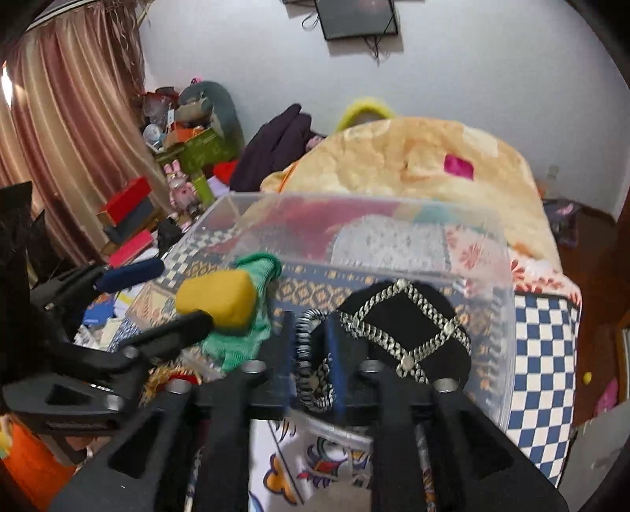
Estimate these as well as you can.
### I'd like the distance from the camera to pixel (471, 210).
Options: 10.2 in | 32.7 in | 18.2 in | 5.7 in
5.7 in

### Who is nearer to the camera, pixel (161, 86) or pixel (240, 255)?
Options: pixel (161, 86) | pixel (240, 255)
pixel (240, 255)

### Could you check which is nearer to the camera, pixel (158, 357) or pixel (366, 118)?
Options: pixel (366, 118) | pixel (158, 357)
pixel (158, 357)

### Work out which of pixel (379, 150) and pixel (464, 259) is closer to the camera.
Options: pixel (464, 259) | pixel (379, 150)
pixel (464, 259)

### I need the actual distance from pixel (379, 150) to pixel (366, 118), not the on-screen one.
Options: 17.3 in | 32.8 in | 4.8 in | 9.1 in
32.8 in

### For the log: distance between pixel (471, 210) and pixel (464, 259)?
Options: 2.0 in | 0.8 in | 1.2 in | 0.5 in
2.0 in

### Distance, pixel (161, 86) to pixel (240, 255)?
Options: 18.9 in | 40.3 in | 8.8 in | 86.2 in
86.2 in

